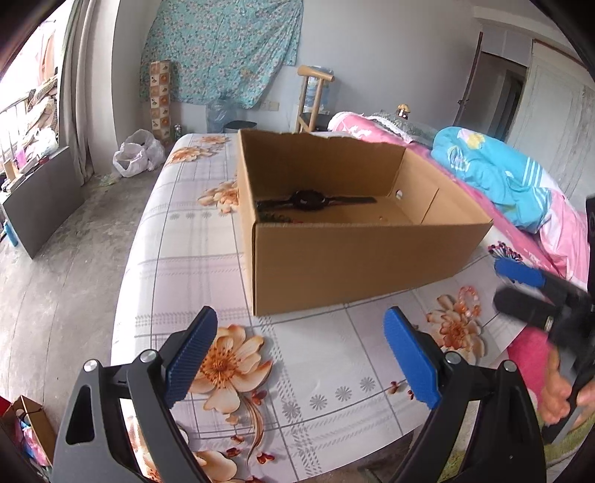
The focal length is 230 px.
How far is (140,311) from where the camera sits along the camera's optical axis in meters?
0.187

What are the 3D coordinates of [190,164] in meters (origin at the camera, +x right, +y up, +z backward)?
(-0.229, 0.184, -0.425)

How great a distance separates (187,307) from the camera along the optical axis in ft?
0.673

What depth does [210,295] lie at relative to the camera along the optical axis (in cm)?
22.1

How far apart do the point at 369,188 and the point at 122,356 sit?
45.0cm

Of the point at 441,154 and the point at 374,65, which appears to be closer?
the point at 441,154

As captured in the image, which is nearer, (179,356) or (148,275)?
(179,356)

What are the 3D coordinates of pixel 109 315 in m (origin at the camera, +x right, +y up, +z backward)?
(-0.668, -0.230, -0.584)

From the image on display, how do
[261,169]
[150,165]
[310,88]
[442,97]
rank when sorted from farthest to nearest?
[442,97], [310,88], [150,165], [261,169]

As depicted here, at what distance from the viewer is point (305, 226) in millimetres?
142

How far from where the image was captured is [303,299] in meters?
0.211

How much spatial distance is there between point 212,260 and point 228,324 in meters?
0.086

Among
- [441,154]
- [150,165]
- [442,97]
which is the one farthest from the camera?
[442,97]

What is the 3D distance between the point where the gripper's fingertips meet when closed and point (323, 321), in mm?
103

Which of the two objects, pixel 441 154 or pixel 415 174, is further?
pixel 441 154

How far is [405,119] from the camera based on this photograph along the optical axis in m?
0.814

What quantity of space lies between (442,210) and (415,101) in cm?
251.8

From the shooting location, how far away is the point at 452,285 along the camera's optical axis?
11.17 inches

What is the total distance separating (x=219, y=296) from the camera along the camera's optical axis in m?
0.223

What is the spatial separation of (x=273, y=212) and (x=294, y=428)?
10.88 inches

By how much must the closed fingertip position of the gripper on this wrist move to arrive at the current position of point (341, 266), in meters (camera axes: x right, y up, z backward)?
(0.036, 0.021, -0.055)

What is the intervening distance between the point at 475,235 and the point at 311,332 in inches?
8.82

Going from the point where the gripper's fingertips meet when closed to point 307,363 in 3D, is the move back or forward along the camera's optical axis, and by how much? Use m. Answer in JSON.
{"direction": "forward", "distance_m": 0.058}

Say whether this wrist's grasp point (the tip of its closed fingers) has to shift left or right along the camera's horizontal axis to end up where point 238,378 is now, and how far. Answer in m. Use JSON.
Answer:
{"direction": "left", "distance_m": 0.050}

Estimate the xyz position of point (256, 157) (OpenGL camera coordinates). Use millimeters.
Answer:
(-61, 136, -311)

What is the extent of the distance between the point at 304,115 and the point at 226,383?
55.26 inches

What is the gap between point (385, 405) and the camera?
0.163 m
